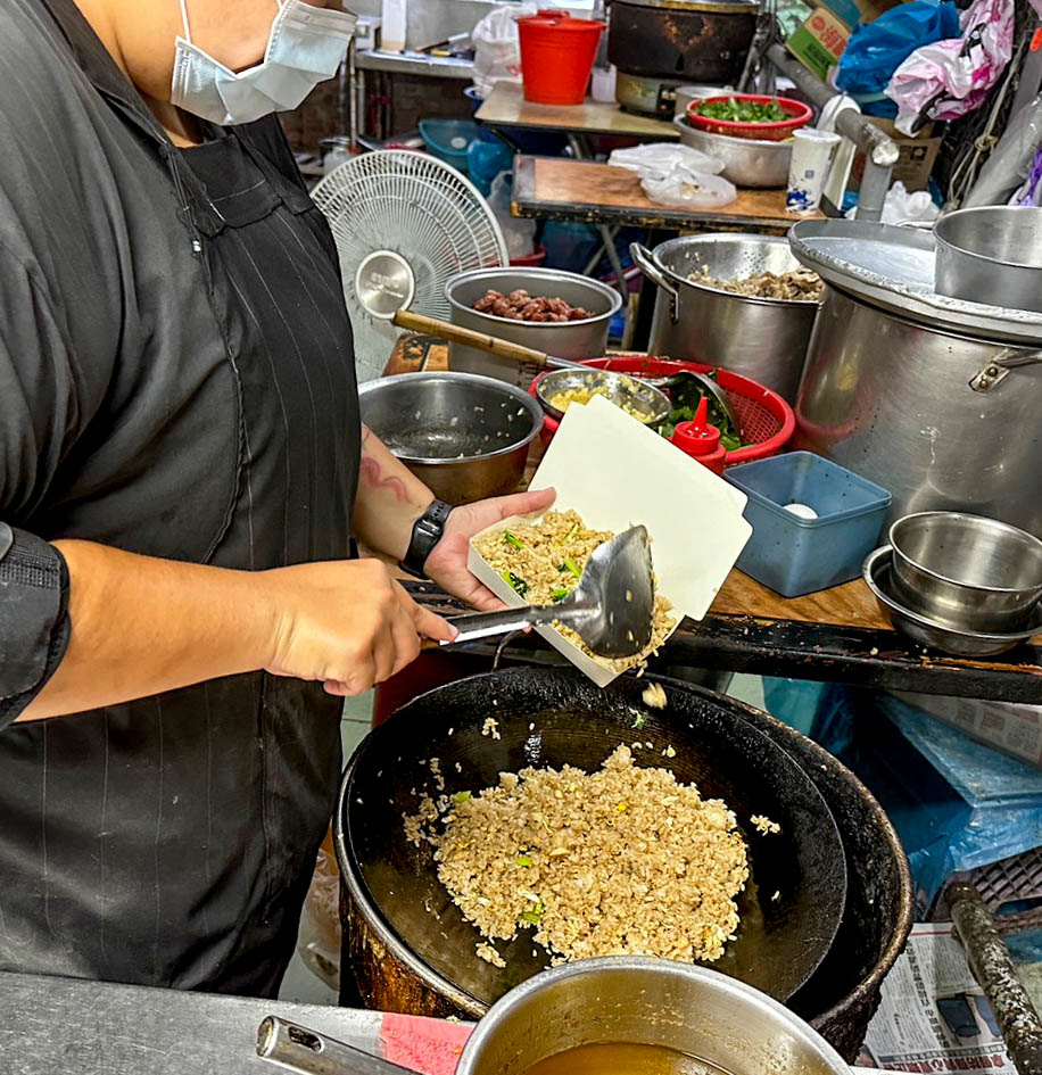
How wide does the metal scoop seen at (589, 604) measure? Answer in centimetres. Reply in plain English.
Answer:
The real-world width of the metal scoop seen at (589, 604) is close to 9.6 cm.
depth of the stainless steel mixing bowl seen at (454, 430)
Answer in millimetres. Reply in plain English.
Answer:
Looking through the camera, the stainless steel mixing bowl seen at (454, 430) is about 1987 mm away.
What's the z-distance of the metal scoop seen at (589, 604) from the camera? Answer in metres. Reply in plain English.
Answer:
In camera coordinates, the metal scoop seen at (589, 604) has a depth of 1.519 m.
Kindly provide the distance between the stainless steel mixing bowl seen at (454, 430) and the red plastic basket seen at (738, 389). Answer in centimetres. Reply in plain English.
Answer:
The red plastic basket seen at (738, 389) lies at a distance from the stainless steel mixing bowl seen at (454, 430) of about 39.3 cm.
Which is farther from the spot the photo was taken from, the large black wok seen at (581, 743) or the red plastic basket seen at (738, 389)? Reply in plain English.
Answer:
Seen from the camera, of the large black wok seen at (581, 743) and the red plastic basket seen at (738, 389) the further one is the red plastic basket.
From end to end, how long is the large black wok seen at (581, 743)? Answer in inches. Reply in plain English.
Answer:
In real life, the large black wok seen at (581, 743) is about 19.4 in long.
